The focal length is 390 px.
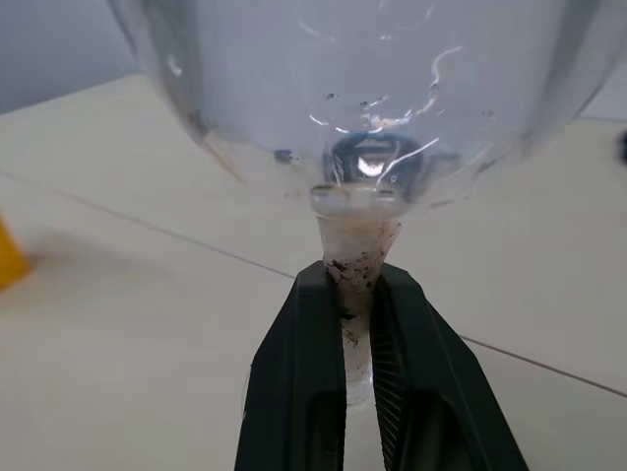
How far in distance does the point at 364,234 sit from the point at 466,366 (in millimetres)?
29

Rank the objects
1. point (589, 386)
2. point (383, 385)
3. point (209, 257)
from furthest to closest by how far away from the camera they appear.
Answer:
point (209, 257) → point (589, 386) → point (383, 385)

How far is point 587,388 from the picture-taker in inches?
6.99

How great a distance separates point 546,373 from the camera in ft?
0.604

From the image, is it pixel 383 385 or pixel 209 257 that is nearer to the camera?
pixel 383 385

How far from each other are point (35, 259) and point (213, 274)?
0.482 ft

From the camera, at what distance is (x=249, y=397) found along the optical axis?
6.0 cm

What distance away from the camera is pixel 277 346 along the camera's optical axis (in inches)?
2.60

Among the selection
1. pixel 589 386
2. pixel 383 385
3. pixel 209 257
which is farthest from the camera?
pixel 209 257

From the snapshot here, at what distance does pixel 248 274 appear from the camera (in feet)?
0.842

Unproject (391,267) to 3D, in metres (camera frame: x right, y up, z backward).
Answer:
(0.017, -0.007, -0.086)

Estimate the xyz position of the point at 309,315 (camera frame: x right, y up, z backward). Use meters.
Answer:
(-0.001, -0.014, -0.070)

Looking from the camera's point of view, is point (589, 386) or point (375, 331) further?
point (589, 386)

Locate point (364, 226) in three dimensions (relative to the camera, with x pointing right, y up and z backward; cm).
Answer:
(1.0, 0.2, -7.4)

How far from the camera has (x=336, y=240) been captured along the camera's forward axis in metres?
0.076

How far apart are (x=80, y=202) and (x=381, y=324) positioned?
1.188ft

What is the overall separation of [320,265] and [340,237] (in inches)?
0.47

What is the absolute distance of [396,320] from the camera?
0.230 feet

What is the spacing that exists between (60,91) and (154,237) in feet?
2.646

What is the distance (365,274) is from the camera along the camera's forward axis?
7.9cm

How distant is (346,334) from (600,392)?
0.159 m

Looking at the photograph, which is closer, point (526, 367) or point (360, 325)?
point (360, 325)

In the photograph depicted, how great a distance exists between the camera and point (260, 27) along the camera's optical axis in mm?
116
